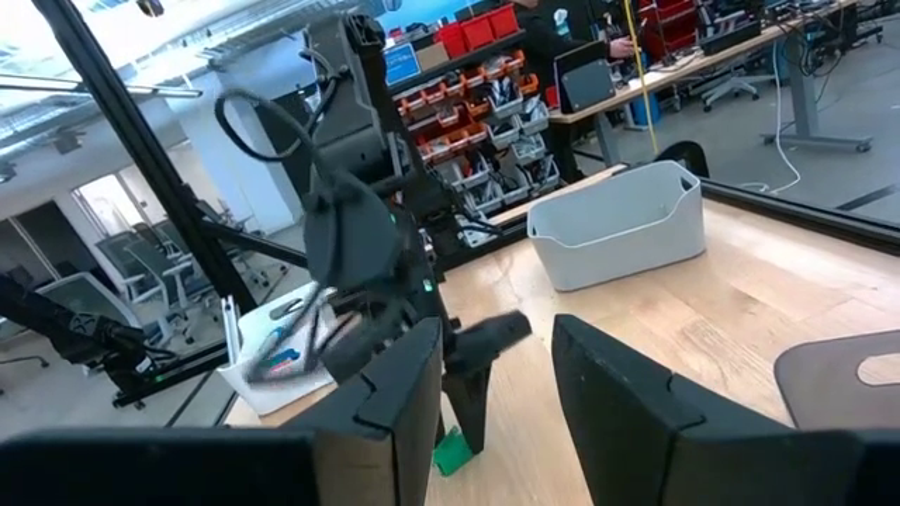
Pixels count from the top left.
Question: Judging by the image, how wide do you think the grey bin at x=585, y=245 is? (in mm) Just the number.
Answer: 181

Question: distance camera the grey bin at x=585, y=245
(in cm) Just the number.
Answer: 51.2

